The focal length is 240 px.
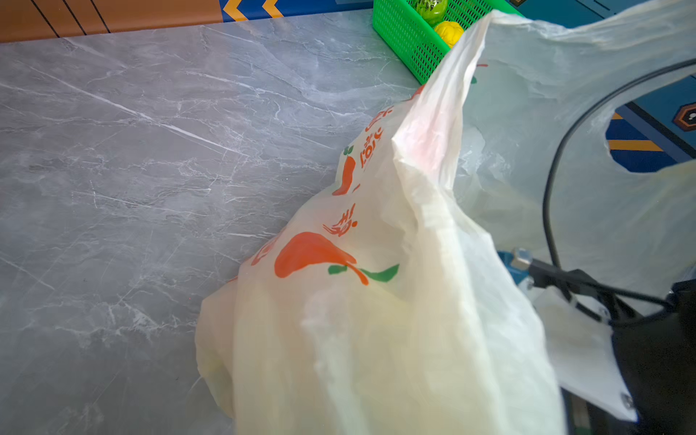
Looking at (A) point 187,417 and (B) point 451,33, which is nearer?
(A) point 187,417

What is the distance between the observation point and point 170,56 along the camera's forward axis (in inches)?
16.50

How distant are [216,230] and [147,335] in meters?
0.116

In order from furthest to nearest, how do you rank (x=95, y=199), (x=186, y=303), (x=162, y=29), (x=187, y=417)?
(x=162, y=29) > (x=95, y=199) > (x=186, y=303) > (x=187, y=417)

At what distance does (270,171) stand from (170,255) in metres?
0.154

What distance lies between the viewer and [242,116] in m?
0.383

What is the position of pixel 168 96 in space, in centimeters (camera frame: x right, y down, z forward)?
(-26.5, -16.8, 37.7)

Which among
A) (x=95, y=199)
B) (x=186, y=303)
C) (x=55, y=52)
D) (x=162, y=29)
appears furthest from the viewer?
(x=162, y=29)

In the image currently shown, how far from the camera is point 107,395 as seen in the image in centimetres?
21.4

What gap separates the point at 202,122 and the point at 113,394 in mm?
315

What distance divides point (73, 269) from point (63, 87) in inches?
10.90

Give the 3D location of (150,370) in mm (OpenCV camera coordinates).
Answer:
(-175, 137, 227)

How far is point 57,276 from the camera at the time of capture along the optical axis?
24.7 cm

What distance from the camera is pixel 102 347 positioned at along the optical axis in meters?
0.228

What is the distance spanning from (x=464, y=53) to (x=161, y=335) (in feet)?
1.046

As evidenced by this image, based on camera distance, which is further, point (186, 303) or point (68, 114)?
point (68, 114)

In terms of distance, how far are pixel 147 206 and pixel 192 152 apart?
8.9 centimetres

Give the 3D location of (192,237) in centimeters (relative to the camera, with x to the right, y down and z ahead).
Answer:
(-17.2, 2.7, 28.7)

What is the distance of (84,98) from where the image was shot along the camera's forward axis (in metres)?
0.350

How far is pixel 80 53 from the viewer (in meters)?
0.389

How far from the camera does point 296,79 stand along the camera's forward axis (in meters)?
0.446

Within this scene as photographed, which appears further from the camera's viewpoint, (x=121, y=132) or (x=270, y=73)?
(x=270, y=73)

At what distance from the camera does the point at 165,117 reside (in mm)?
358
